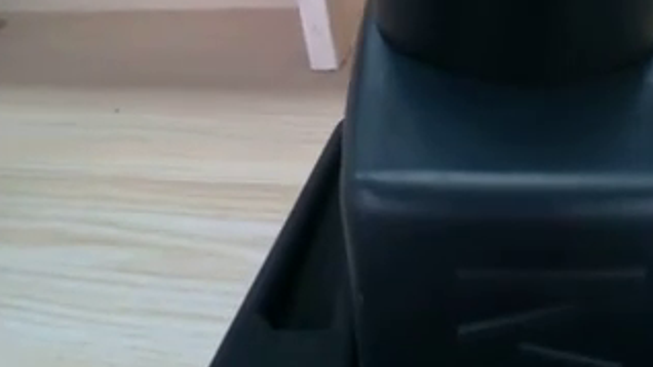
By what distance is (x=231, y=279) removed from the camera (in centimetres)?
28.2

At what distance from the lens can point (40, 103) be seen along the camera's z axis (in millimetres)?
458

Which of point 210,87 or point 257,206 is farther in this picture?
point 210,87

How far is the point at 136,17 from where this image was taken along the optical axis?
22.00 inches

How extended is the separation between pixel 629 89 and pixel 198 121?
1.151 ft

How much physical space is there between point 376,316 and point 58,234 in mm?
296

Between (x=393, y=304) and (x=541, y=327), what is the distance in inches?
0.56

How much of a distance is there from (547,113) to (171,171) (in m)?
0.313

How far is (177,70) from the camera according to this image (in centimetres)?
45.9

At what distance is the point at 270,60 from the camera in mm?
448

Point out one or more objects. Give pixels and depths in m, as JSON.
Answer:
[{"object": "dark bottle", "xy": [549, 216], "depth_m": 0.055}]

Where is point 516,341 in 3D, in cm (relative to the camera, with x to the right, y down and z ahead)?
(1.8, 1.5, 6.3)

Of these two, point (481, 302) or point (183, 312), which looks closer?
point (481, 302)

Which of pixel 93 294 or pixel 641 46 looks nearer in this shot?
pixel 641 46

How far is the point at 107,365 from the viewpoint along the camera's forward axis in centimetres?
25.9

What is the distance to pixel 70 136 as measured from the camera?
41.3cm

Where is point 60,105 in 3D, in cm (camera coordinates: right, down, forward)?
(-16.2, -4.9, 45.0)

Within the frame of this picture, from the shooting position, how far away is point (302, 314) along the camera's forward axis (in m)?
0.084
